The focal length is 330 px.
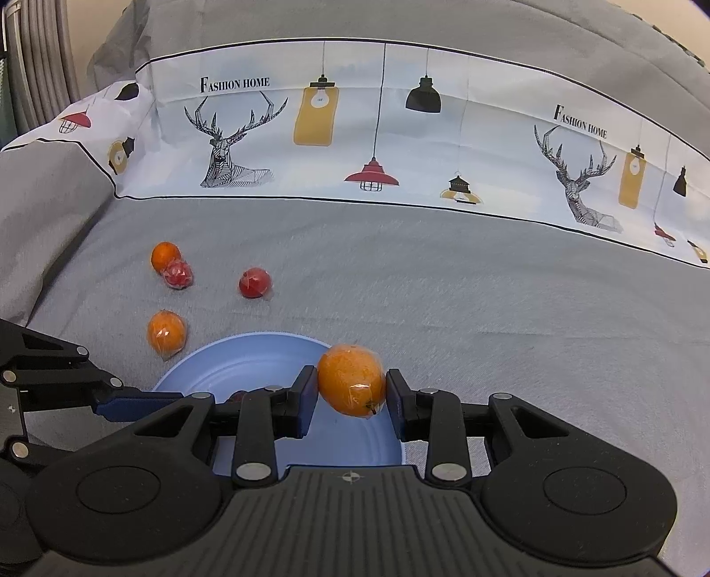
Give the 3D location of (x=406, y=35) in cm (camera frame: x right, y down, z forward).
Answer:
(8.7, -42.2, 40.6)

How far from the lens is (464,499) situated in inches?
1.86

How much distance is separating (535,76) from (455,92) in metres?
0.15

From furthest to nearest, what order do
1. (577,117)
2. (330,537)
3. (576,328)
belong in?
(577,117) > (576,328) > (330,537)

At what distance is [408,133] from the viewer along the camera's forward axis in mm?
480

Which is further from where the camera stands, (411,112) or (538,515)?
(411,112)

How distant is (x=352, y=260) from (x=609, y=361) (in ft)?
1.04

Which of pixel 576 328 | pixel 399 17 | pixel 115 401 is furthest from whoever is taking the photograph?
pixel 399 17

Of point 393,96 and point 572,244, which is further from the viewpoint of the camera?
point 393,96

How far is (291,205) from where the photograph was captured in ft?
1.45

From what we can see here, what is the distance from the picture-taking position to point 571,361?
28.4cm

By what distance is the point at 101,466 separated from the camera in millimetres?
45

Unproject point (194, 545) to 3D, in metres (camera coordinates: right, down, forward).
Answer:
(-0.023, 0.035, 0.034)

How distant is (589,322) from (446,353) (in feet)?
0.64

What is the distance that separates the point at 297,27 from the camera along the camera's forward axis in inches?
16.00

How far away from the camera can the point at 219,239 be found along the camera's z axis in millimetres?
390

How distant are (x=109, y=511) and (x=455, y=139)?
1.880ft

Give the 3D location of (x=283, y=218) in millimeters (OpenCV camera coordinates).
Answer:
(-89, -105, 421)

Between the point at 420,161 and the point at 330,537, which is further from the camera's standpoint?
the point at 420,161

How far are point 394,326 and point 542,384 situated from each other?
0.15 meters

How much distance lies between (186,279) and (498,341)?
1.081ft

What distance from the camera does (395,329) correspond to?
1.013 feet

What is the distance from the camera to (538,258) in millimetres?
386
